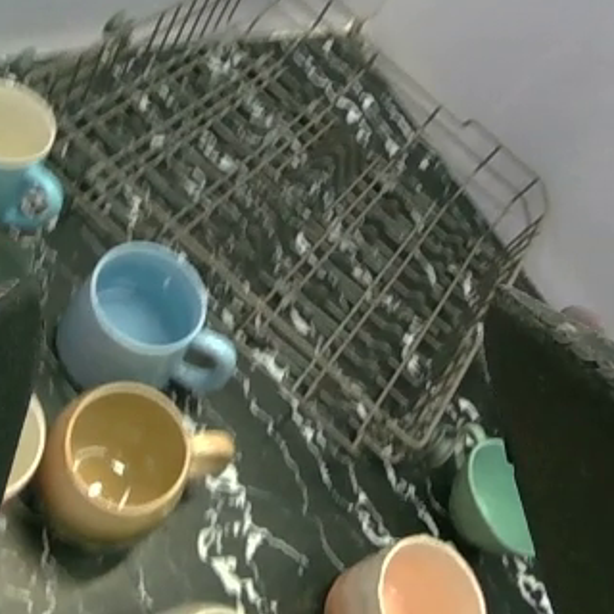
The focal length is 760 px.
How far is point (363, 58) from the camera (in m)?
1.040
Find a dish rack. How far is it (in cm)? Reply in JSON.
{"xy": [352, 221], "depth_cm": 83.4}
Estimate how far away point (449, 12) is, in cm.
100.0
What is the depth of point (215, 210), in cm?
75.7
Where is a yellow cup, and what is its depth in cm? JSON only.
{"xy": [121, 459], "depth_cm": 54.4}
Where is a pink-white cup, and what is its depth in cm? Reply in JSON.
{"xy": [407, 599], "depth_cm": 56.4}
